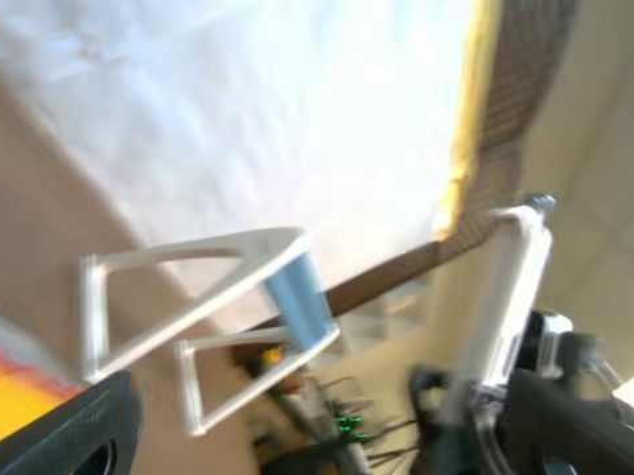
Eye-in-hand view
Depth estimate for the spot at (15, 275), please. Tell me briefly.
The spot at (15, 275) is at a depth of 40.0 cm.
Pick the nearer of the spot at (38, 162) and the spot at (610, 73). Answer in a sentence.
Comparing how far the spot at (38, 162) and the spot at (610, 73) are from the camera, the nearer is the spot at (38, 162).
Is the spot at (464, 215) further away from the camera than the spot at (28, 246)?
Yes.
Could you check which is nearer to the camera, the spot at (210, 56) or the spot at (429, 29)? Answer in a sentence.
Looking at the spot at (210, 56) and the spot at (429, 29), what sits nearer the lens is the spot at (210, 56).
